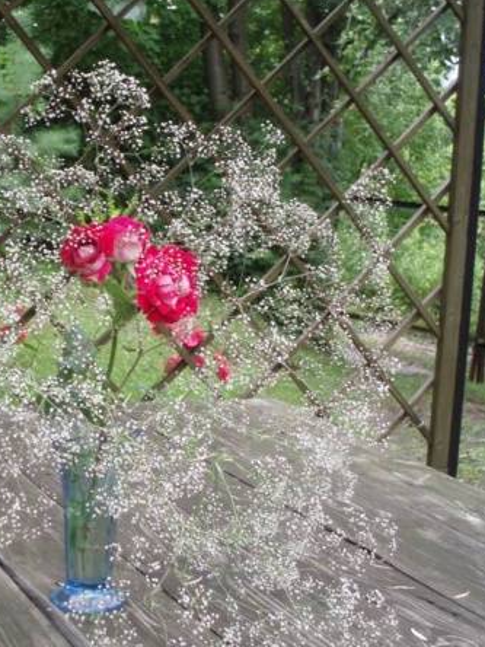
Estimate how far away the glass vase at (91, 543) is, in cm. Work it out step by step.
Edge pixels: (76, 456), (87, 614)
Real span ≈ 16.1 cm
Span in the image = √((87 - 76)² + (614 - 456)²) = 158 px
Focal length ≈ 1110 px
Distance from the camera = focal length × real span / span in the image = 1110 × 16.1 / 158 = 113.1 cm
